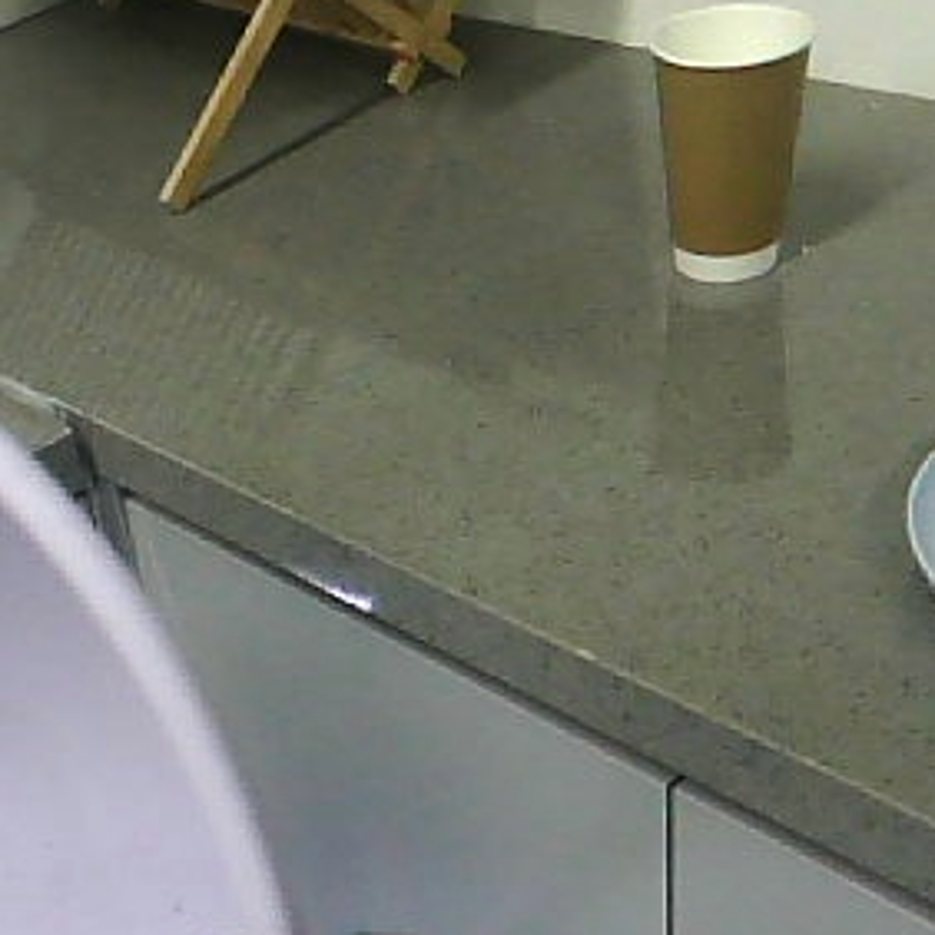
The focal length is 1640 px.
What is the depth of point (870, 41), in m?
1.118
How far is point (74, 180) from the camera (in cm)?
120.8
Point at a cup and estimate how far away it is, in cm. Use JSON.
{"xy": [727, 54], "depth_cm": 92.7}
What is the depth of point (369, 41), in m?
1.229
